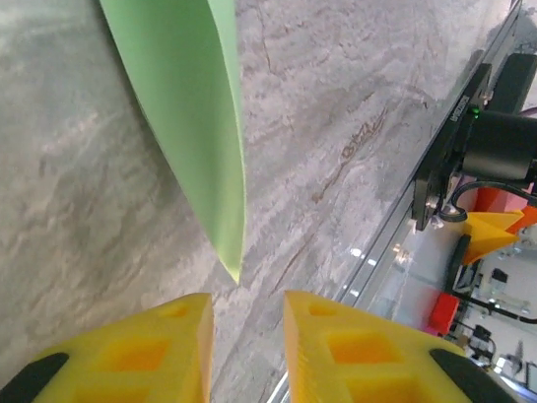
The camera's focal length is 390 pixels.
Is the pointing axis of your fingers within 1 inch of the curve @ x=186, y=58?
no
